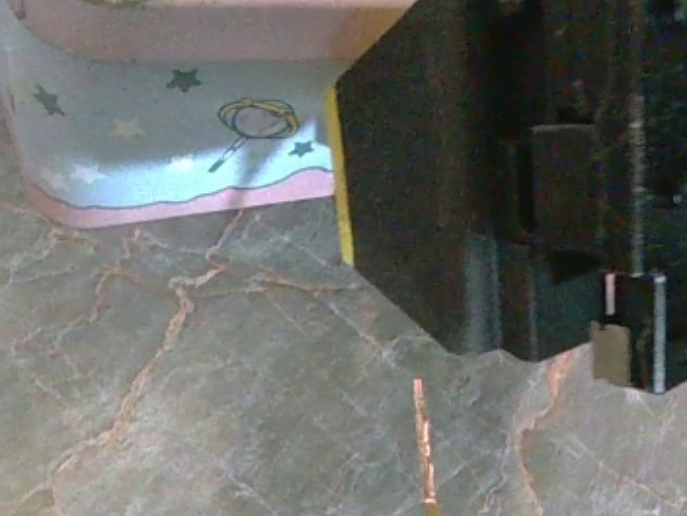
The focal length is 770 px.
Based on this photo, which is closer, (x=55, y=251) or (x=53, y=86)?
(x=53, y=86)

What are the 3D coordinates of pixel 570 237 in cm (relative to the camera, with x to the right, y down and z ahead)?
(3.1, -0.3, 10.1)

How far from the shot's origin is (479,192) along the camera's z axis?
119mm

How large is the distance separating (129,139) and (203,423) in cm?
6.3

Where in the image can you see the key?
[424, 456]

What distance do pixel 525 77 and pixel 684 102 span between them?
0.98 inches

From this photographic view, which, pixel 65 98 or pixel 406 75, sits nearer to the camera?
pixel 406 75

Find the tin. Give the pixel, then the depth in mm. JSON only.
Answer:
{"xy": [188, 36], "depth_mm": 135}

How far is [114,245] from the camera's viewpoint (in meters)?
0.188

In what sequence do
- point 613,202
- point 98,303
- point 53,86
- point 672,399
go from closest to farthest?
1. point 613,202
2. point 53,86
3. point 98,303
4. point 672,399

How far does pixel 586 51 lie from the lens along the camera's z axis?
95 millimetres

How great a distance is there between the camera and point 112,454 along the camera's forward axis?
164 mm

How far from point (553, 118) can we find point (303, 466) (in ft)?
0.347

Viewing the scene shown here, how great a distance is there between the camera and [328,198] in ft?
0.706

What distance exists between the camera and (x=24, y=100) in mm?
153

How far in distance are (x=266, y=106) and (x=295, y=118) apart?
0.034ft

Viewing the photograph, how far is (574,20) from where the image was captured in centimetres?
9.6

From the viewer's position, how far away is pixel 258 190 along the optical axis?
198mm

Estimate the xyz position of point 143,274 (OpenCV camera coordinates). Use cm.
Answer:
(-4.6, 0.4, 18.7)
